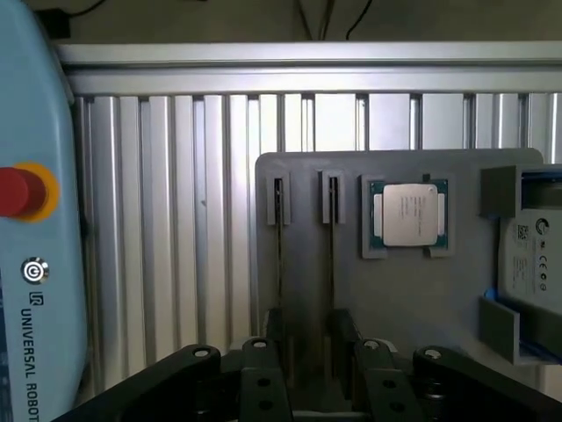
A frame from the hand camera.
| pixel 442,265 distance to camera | 25.0 centimetres |
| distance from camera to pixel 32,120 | 21.3 centimetres |
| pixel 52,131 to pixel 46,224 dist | 5.8 centimetres |
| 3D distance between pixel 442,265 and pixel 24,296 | 28.3 centimetres |
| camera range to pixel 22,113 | 21.2 centimetres |
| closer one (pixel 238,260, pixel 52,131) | Pixel 52,131 |
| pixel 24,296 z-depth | 21.8 centimetres |
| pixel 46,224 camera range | 21.5 centimetres |
